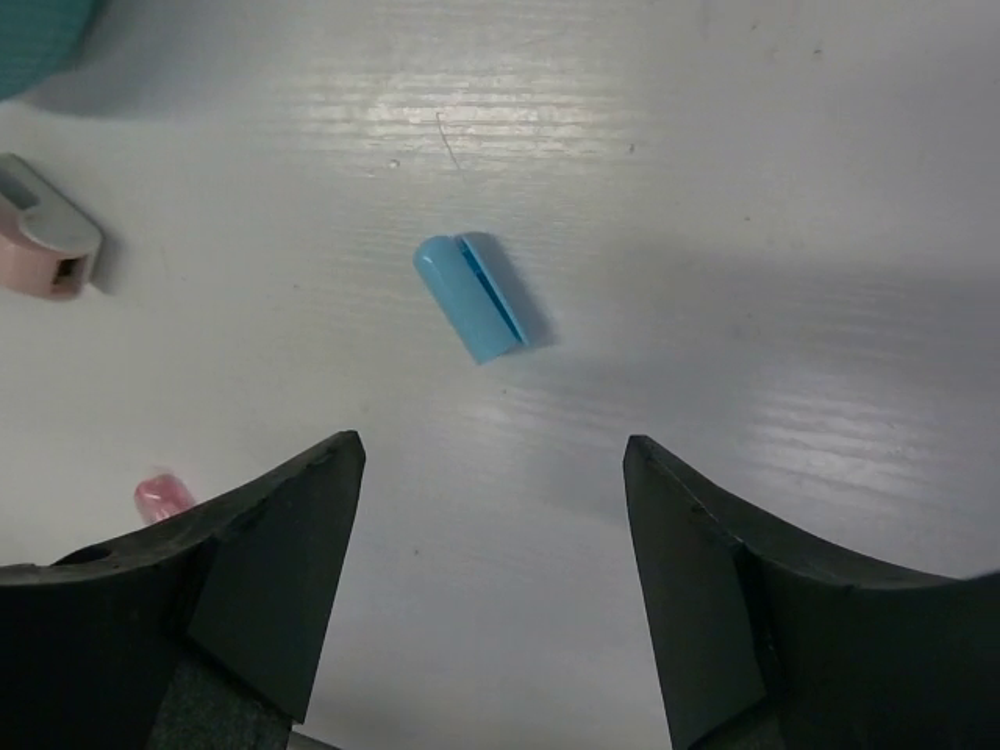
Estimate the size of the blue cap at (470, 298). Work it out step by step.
Real size ≈ 4.0 cm
Opposite edges: (433, 237), (503, 353)
Size in the image = √((503 - 433)² + (353 - 237)²) = 135 px
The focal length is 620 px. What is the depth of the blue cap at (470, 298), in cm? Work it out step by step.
Distance = focal length × real size / size in the image = 620 × 4.0 / 135 = 18.4 cm
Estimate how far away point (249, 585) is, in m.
0.088
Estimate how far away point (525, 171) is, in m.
0.180
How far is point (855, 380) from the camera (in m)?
0.170
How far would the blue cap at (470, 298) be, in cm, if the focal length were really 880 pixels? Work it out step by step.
Distance = focal length × real size / size in the image = 880 × 4.0 / 135 = 26.1 cm
